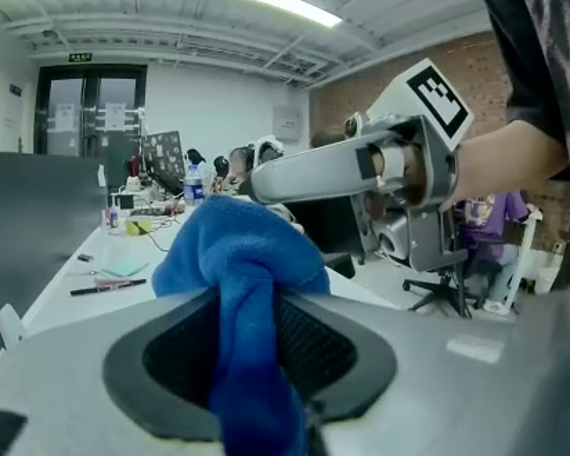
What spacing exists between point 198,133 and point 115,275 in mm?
3278

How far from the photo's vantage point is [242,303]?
0.294ft

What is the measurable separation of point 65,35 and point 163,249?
11.798ft

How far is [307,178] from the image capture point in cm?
11.8

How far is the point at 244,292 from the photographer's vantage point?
0.288 feet

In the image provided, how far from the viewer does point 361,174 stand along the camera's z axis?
122mm

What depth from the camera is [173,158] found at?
0.966 meters

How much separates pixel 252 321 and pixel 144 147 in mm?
1333

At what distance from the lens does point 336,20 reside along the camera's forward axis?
1502 mm

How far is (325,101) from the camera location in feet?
11.442

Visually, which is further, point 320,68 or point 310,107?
point 310,107

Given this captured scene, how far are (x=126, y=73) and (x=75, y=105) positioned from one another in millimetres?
1007

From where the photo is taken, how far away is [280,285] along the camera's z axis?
0.329 feet

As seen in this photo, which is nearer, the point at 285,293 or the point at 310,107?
the point at 285,293

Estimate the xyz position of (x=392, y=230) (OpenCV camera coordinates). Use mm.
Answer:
(78, 3, 152)

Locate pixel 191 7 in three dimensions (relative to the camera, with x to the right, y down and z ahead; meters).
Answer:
(-0.958, -2.532, 1.417)

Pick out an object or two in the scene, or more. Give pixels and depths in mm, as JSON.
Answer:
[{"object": "blue cloth", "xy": [245, 308], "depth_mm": 90}]

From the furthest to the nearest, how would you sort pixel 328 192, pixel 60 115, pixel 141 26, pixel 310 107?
pixel 310 107 > pixel 60 115 > pixel 141 26 > pixel 328 192
